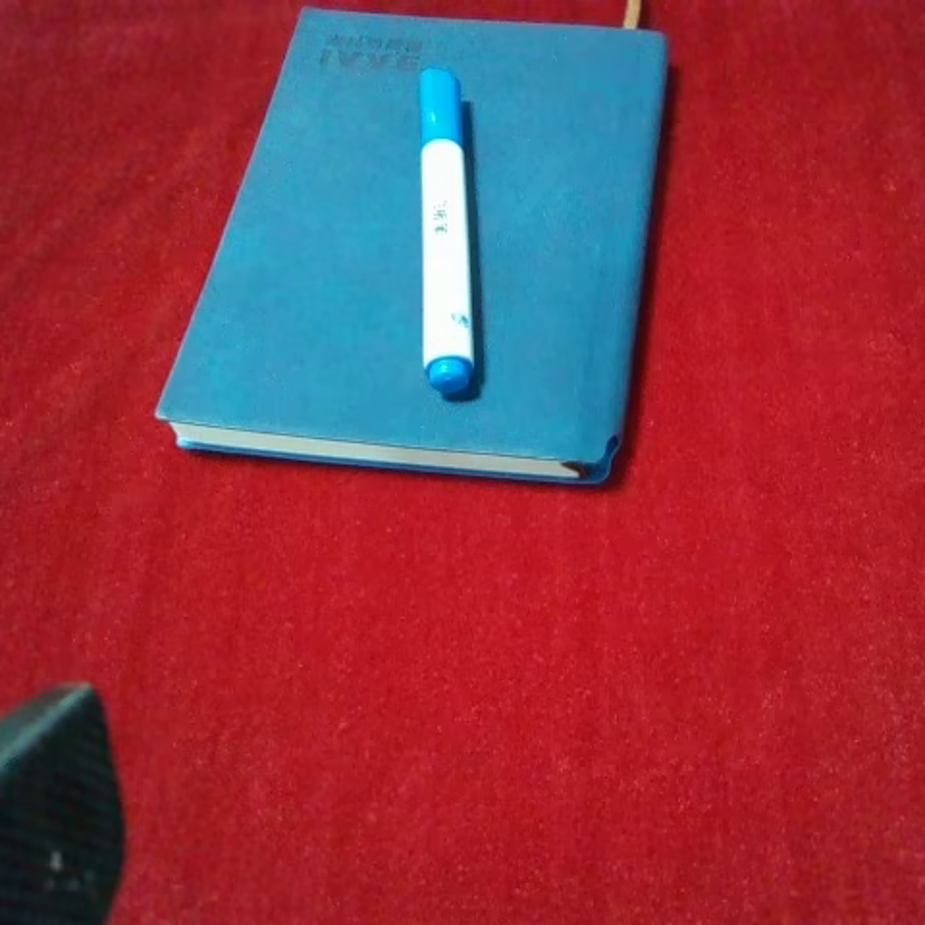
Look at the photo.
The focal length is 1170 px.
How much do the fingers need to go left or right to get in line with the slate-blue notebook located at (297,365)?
The TCP must translate sideways to align with the slate-blue notebook located at (297,365), by 88 millimetres left.
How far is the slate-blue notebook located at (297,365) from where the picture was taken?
Seen from the camera, the slate-blue notebook located at (297,365) lies at a depth of 391 millimetres.
